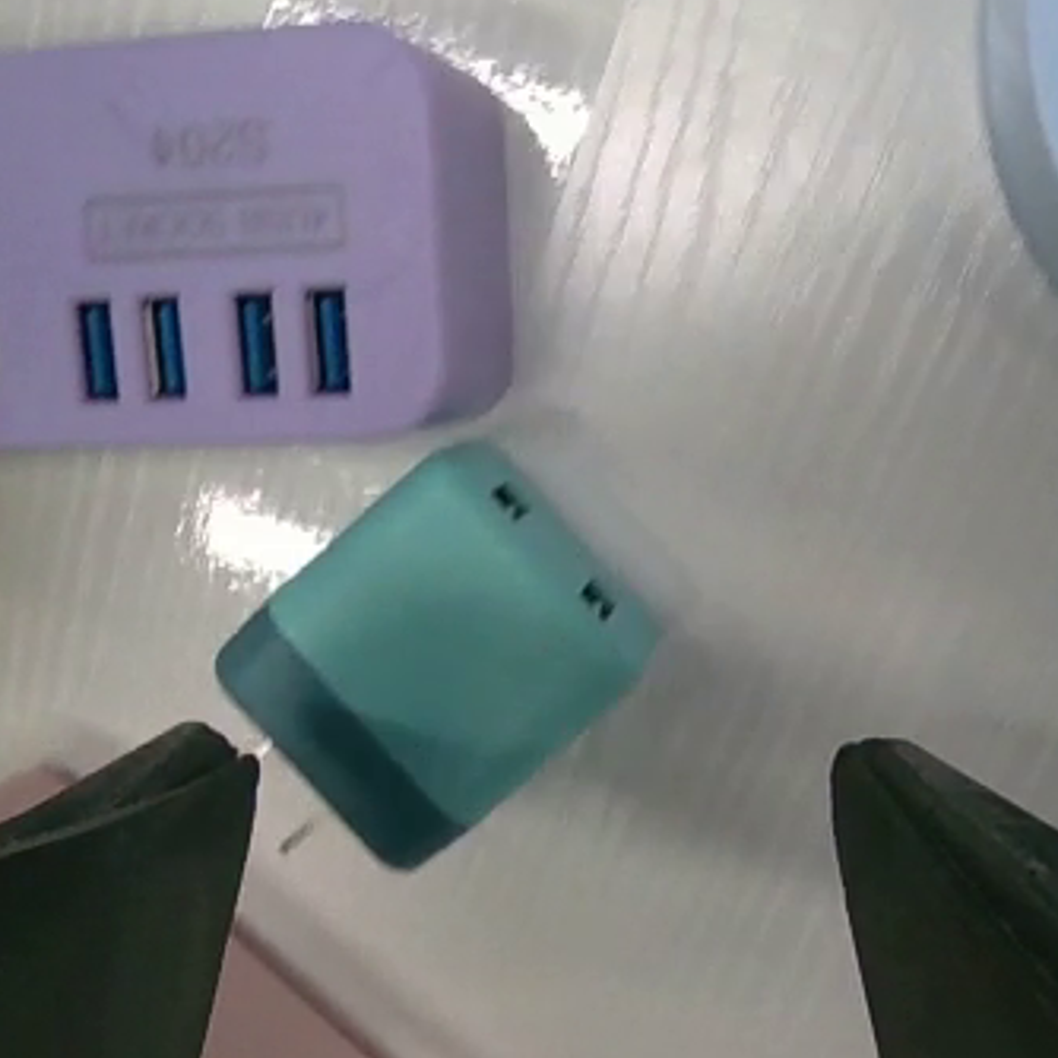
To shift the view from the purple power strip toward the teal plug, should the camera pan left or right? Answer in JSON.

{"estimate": "right"}

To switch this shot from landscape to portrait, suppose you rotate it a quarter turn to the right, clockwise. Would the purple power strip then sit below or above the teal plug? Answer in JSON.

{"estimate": "above"}

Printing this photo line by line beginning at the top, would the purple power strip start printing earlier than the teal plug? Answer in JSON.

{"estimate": "yes"}

